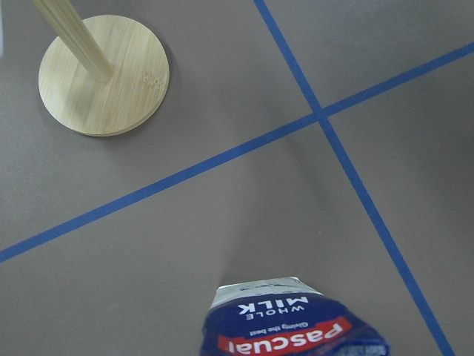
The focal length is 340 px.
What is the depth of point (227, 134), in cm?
34.0
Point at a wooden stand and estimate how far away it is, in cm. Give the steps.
Position in the image: (104, 75)
Opposite edges: (40, 70), (166, 60)
Size in pixels = sqrt((166 - 40)**2 + (70 - 60)**2) = 126 px
Actual size ~ 12.5 cm
Depth = focal length * actual size / size in pixels = 340 * 12.5 / 126 = 33.7 cm
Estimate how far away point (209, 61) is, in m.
0.355
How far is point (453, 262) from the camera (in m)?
0.316
